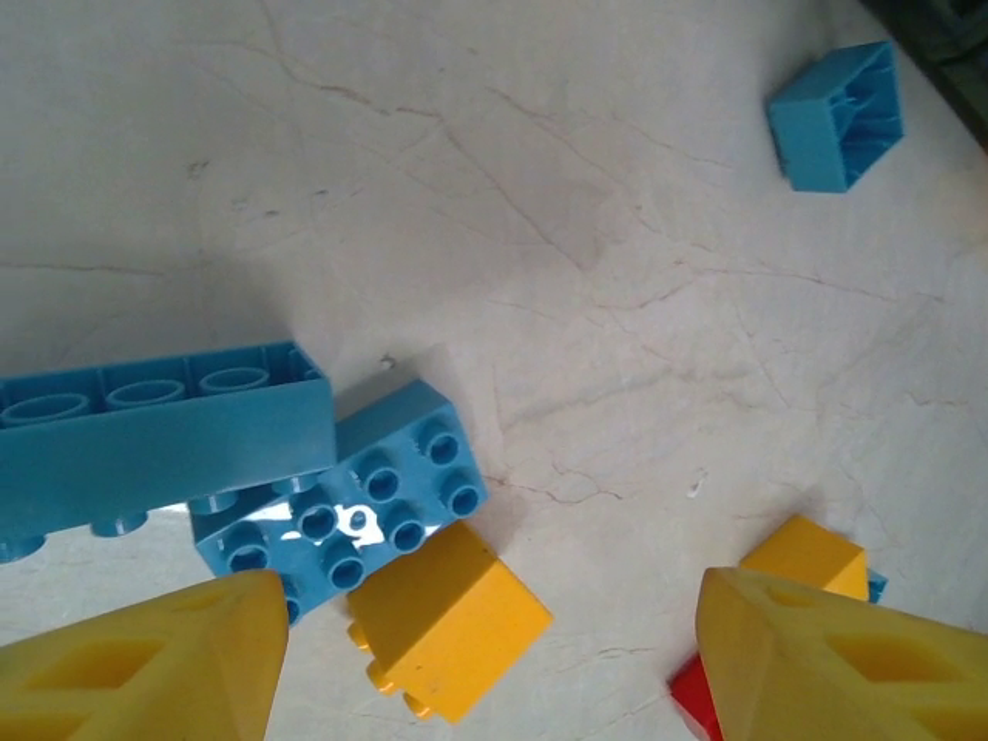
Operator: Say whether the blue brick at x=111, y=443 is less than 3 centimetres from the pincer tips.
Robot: no
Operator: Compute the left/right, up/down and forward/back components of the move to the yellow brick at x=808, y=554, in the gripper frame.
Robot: right 13.4 centimetres, down 10.6 centimetres, forward 12.4 centimetres
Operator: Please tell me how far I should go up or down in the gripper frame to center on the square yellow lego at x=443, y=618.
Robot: down 4.5 centimetres
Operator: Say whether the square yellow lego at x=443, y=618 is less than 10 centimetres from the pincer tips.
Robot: yes
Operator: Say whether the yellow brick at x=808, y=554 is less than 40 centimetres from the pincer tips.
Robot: yes
